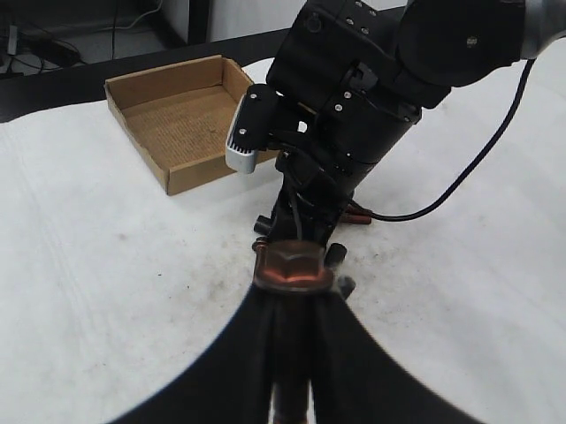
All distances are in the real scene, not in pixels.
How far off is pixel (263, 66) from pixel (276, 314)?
57.8 cm
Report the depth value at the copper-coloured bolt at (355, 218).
47.6 cm
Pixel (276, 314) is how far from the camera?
10.3 cm
